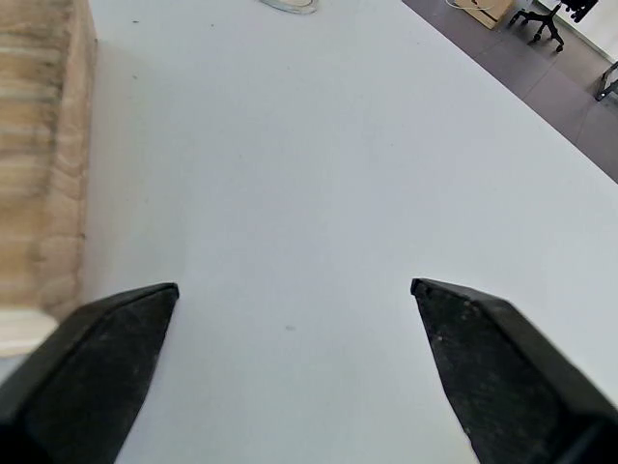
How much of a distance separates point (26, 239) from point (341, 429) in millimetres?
107

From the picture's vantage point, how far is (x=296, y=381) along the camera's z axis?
0.102 meters

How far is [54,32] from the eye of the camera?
98 mm

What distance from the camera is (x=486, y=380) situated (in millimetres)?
65

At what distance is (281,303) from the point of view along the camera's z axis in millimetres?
114

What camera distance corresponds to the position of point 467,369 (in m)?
0.071

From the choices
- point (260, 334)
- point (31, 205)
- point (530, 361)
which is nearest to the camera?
point (530, 361)

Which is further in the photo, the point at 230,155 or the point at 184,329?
the point at 230,155

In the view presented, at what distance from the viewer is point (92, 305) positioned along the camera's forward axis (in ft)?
0.227

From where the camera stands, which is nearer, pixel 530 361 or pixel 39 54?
pixel 530 361

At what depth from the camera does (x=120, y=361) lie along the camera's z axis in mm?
69

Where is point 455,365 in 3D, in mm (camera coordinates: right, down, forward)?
(40, 28, 76)

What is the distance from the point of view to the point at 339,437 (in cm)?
9.7

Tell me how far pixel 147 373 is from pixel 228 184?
83 mm

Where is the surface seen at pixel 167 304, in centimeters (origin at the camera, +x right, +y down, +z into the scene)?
(-4.1, 1.4, 8.9)

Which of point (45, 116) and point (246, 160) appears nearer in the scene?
point (45, 116)

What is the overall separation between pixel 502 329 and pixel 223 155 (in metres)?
0.128

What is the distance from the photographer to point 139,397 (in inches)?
3.01

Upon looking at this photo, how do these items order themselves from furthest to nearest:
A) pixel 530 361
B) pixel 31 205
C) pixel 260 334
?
pixel 260 334
pixel 31 205
pixel 530 361

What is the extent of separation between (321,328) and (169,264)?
0.061 metres

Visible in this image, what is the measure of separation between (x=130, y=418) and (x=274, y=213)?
89mm

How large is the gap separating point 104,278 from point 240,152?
8.1 cm

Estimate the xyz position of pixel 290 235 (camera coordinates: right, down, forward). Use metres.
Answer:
(-0.006, -0.010, 0.128)
